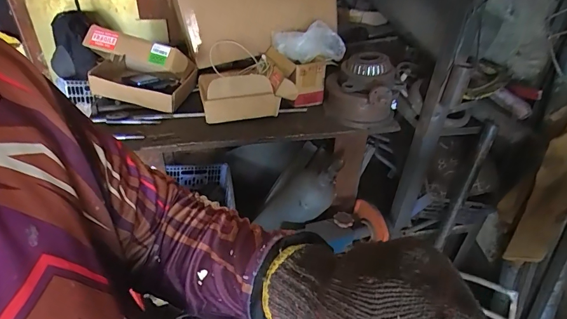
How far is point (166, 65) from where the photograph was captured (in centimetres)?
104.3

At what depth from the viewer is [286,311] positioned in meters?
0.236

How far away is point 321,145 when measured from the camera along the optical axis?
134.6cm

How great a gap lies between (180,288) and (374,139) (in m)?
1.285

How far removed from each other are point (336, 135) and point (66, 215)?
97.2 cm

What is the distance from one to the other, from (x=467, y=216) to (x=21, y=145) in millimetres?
1396

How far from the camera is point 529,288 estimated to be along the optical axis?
107.7cm

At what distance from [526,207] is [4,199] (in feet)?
3.864

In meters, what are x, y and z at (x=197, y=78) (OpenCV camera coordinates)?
(-0.296, -0.278, 1.260)

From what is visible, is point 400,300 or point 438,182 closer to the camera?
point 400,300

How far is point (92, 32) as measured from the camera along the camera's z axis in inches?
39.04

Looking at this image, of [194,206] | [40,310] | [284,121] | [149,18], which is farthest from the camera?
[149,18]

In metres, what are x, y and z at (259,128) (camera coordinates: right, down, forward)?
(-0.068, -0.088, 1.050)

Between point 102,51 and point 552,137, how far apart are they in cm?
124.8

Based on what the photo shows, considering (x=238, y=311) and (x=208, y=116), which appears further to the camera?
(x=208, y=116)

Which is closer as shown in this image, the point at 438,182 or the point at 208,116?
the point at 208,116

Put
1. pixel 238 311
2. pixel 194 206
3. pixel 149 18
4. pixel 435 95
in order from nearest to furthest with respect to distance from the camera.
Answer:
pixel 238 311 < pixel 194 206 < pixel 435 95 < pixel 149 18

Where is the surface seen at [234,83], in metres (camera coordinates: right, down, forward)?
(-0.135, -0.211, 1.017)

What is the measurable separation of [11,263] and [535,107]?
1.276 m

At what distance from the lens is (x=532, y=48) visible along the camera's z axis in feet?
3.900

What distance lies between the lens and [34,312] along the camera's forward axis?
0.164 metres

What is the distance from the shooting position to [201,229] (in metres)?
0.312

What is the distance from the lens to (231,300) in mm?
281
